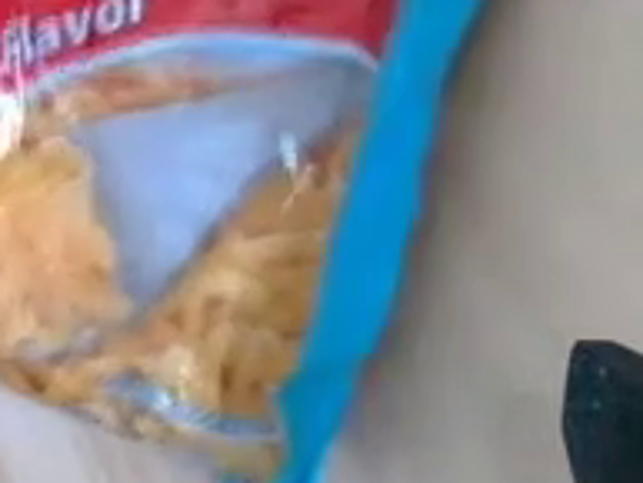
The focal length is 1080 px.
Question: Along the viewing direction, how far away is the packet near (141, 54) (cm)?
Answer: ~13.3 centimeters.

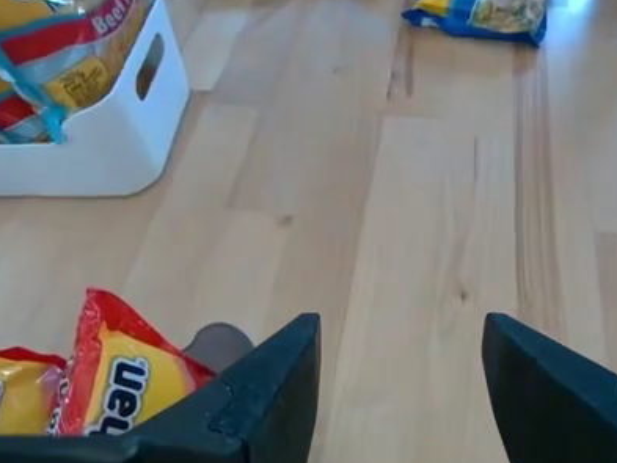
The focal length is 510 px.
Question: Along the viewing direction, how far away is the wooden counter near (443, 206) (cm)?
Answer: ~32.3 centimeters.

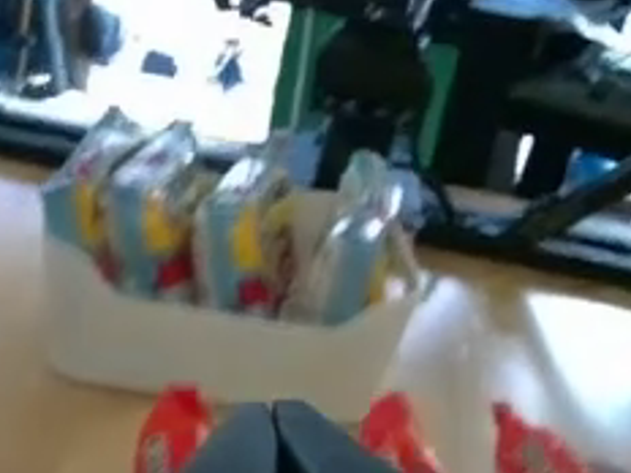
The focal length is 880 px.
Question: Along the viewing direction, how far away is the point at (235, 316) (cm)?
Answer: ~43.5 centimeters.

